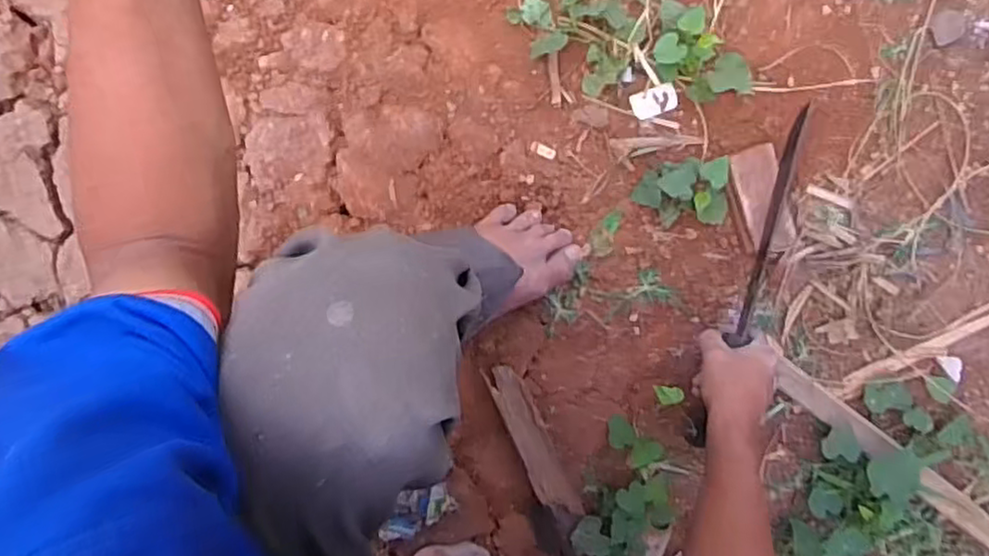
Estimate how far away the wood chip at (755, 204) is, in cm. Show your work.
Opposite edges: (748, 147), (776, 252)
True size: about 11.9 cm
Apparent size = sqrt((776 - 748)^2 + (252 - 147)^2) = 109 px
Focal length: about 690 px
Depth = focal length * true size / apparent size = 690 * 11.9 / 109 = 75.3 cm
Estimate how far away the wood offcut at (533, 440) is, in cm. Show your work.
Opposite edges: (499, 365), (572, 513)
True size: about 19.2 cm
Apparent size = sqrt((572 - 499)^2 + (513 - 365)^2) = 165 px
Depth = focal length * true size / apparent size = 690 * 19.2 / 165 = 80.3 cm
